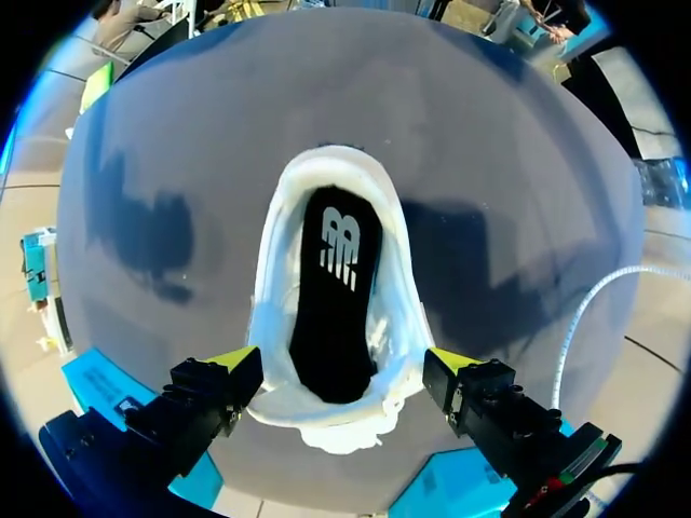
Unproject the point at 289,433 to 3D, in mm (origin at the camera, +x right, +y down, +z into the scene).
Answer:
(-75, 235, 248)

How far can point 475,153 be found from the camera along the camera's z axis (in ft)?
0.615

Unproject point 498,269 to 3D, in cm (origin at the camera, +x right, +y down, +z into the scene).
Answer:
(16.5, 0.5, 20.4)

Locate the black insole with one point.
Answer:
(336, 303)

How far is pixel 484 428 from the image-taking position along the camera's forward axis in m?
0.047

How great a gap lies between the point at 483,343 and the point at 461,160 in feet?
0.663

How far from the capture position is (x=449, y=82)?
0.175m

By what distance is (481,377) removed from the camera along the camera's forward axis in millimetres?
64

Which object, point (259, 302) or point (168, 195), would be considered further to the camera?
point (168, 195)

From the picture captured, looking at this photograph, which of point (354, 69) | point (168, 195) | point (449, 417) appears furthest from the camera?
point (168, 195)

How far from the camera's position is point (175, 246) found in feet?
0.713

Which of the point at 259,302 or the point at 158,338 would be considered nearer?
the point at 259,302

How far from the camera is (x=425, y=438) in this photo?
24.1 centimetres

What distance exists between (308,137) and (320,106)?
0.038 metres

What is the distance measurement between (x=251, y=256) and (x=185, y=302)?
115 millimetres

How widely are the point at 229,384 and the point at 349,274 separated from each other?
0.112m

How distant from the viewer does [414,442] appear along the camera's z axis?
0.797 feet

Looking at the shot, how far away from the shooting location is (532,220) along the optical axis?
19.3 centimetres
